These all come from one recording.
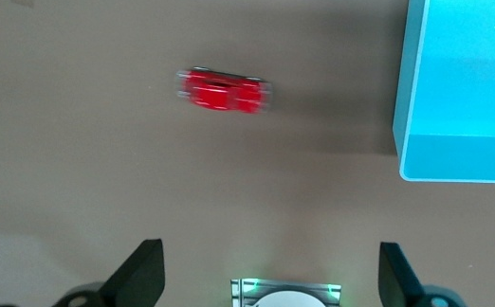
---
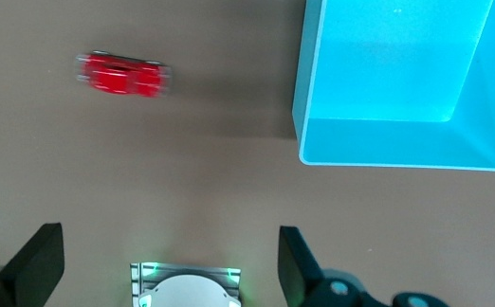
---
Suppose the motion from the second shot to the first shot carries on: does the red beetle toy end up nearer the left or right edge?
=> Right
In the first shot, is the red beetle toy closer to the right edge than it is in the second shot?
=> Yes
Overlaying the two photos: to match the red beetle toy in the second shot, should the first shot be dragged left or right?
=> Left
